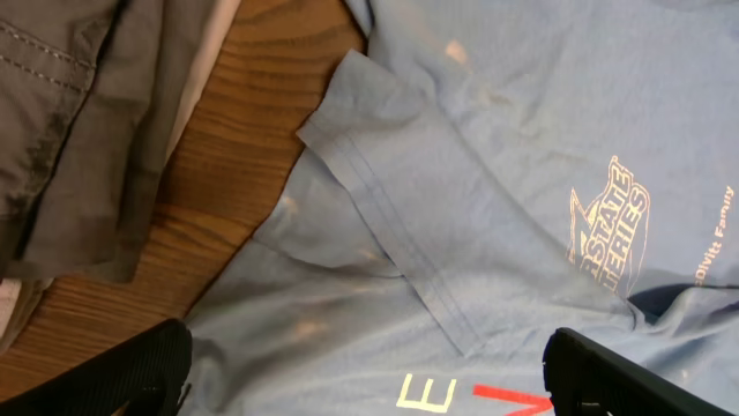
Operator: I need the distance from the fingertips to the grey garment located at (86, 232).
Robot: 109 millimeters
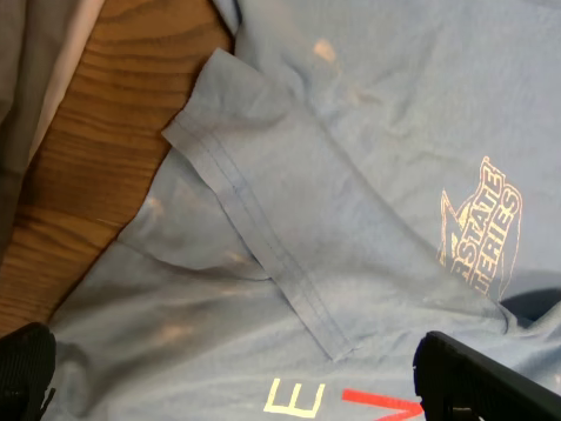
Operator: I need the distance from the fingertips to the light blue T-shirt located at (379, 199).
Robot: 153 millimeters
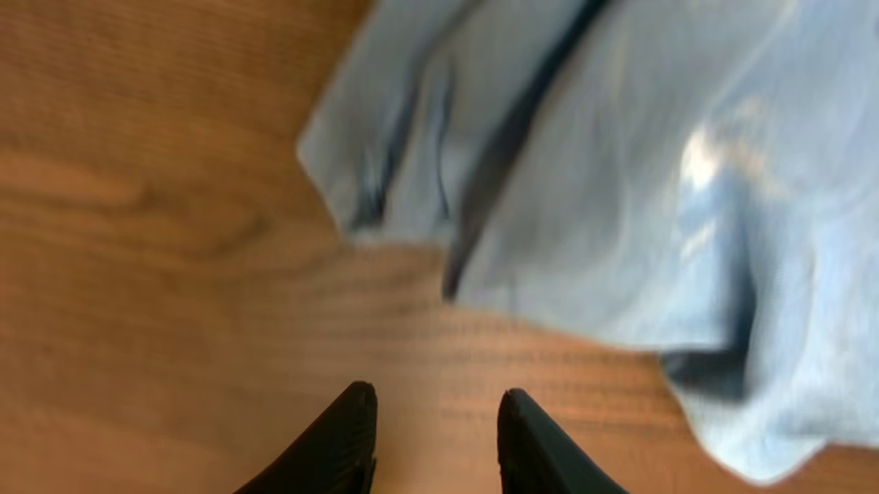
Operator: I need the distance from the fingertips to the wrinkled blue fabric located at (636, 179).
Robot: 66 millimeters
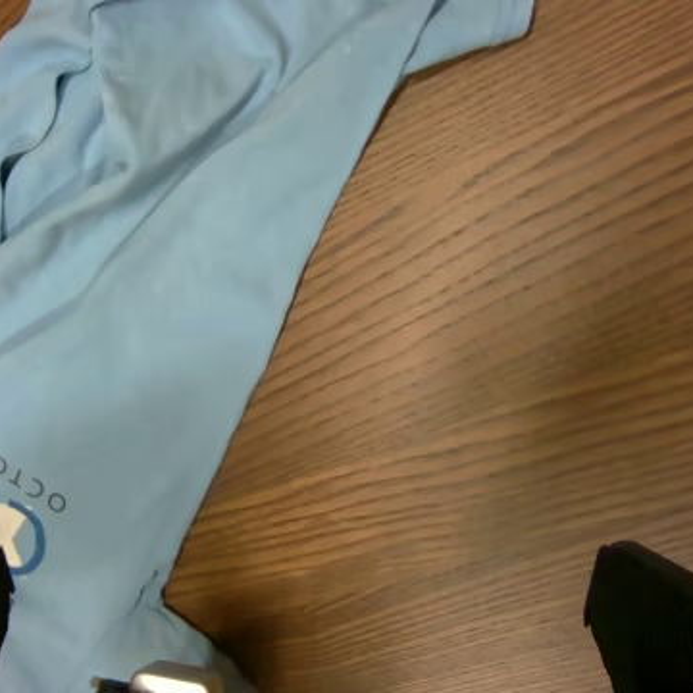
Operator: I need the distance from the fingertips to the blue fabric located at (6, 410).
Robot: 400 millimeters
